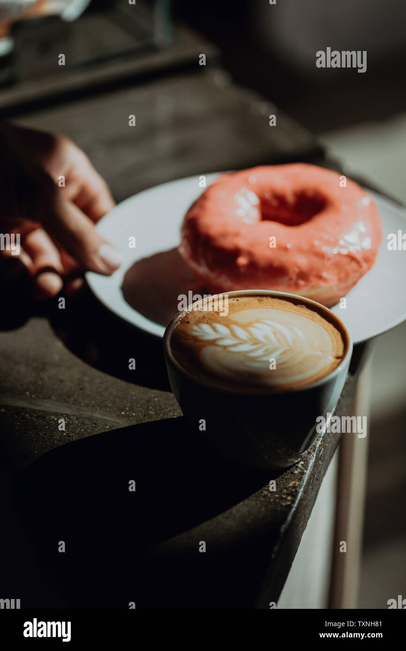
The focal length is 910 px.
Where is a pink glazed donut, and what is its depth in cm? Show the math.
Location: (282, 233)
Endpoints: (181, 231), (380, 233)
Apparent size = √((380 − 181)² + (233 − 231)²) = 199 px
Real size ≈ 11.1 cm
Depth = focal length × real size / apparent size = 910 × 11.1 / 199 = 50.8 cm
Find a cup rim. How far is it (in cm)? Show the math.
Location: (259, 389)
Endpoints: (164, 346), (352, 343)
Apparent size = √((352 − 164)² + (346 − 343)²) = 188 px
Real size ≈ 8.6 cm
Depth = focal length × real size / apparent size = 910 × 8.6 / 188 = 41.6 cm
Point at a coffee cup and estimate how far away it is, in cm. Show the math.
Location: (257, 372)
Endpoints: (165, 331), (334, 405)
Apparent size = √((334 − 165)² + (405 − 331)²) = 184 px
Real size ≈ 8.5 cm
Depth = focal length × real size / apparent size = 910 × 8.5 / 184 = 42.0 cm
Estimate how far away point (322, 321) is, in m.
0.44
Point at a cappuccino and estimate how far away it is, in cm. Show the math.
Location: (259, 343)
Endpoints: (169, 344), (349, 343)
Apparent size = √((349 − 169)² + (344 − 343)²) = 180 px
Real size ≈ 8.4 cm
Depth = focal length × real size / apparent size = 910 × 8.4 / 180 = 42.5 cm
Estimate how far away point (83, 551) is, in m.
0.40
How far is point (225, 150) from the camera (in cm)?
71.7
